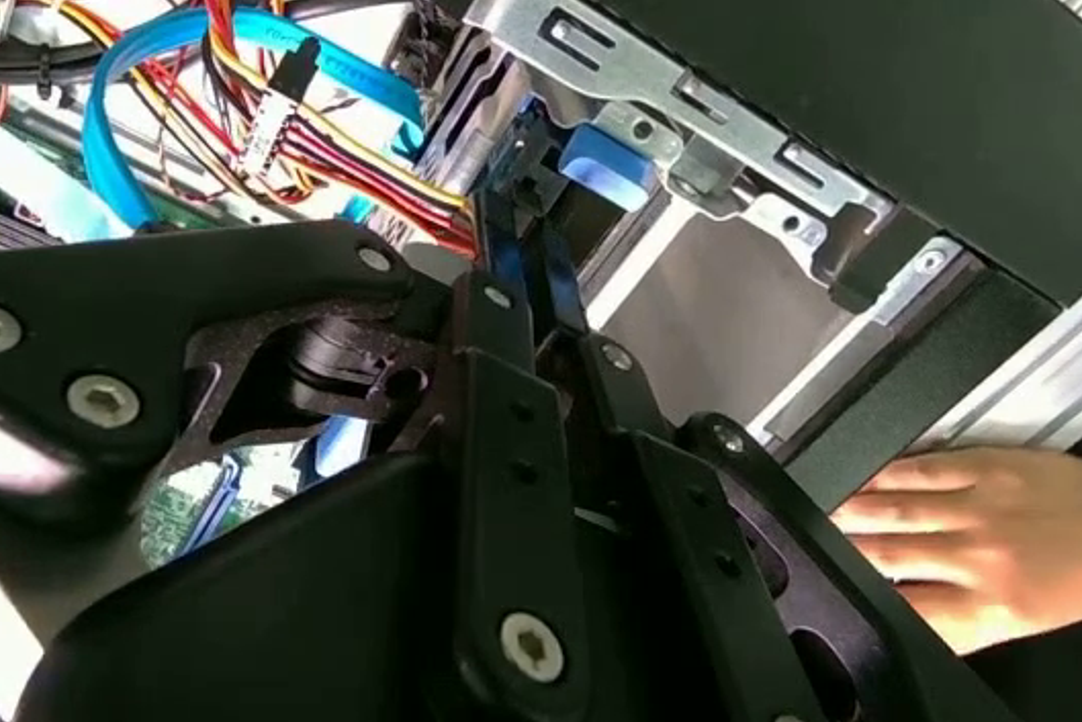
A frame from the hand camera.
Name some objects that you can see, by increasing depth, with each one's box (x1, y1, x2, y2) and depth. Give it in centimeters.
- blue flat cable: [82, 8, 423, 229], 11.8 cm
- blue plastic latch: [558, 125, 659, 213], 14.4 cm

